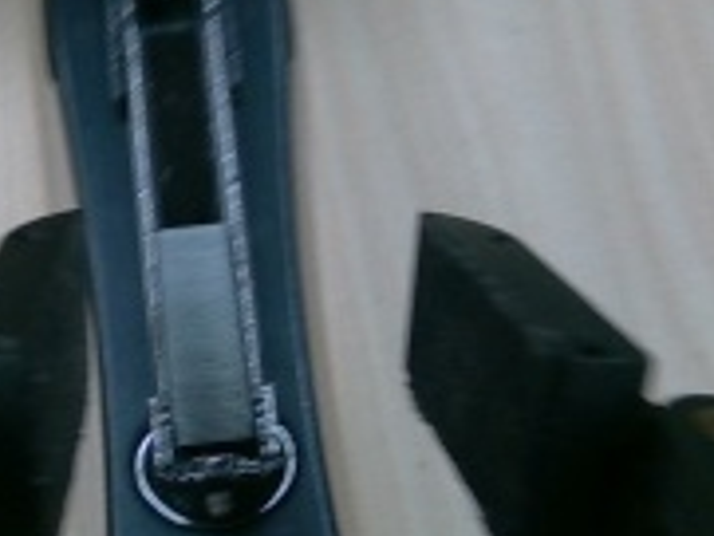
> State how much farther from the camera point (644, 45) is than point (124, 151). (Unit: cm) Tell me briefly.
4.4 centimeters more distance.
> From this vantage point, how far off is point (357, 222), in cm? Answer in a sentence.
Point (357, 222) sits about 18.5 centimeters away.
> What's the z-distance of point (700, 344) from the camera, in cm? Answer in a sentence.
That's 19.1 centimeters.
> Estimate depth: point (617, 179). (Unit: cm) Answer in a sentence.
I'd estimate 19.7 centimeters.
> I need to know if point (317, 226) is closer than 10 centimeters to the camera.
no
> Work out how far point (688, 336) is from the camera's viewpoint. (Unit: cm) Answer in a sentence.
It's about 19.1 centimeters away.
